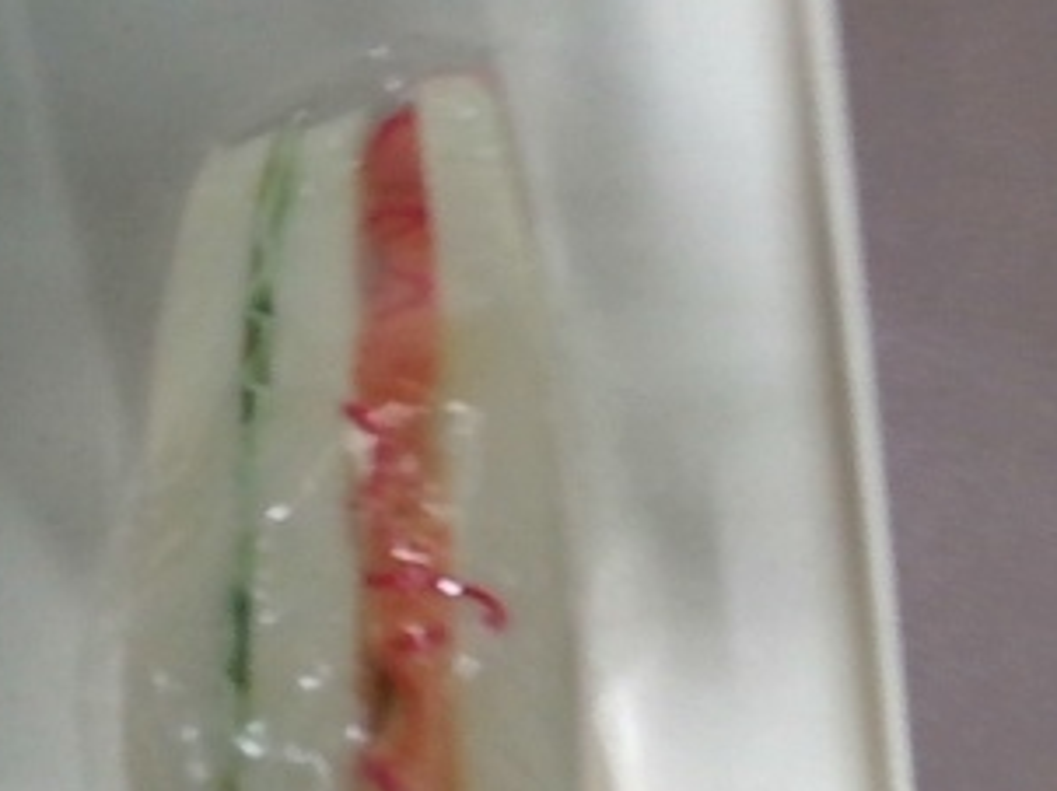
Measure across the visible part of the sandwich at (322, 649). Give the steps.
Real span ≈ 5.0 cm
Edges: (120, 649), (579, 649)
Apparent span = 579 − 120 = 459 px
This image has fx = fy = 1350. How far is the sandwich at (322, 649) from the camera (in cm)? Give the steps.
Distance from the camera = focal length × real span / apparent span = 1350 × 5.0 / 459 = 14.7 cm
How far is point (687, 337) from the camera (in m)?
0.209
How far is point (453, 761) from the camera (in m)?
0.139
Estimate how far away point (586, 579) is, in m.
0.214
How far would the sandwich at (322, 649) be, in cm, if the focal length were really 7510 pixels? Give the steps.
Distance from the camera = focal length × real span / apparent span = 7510 × 5.0 / 459 = 81.8 cm
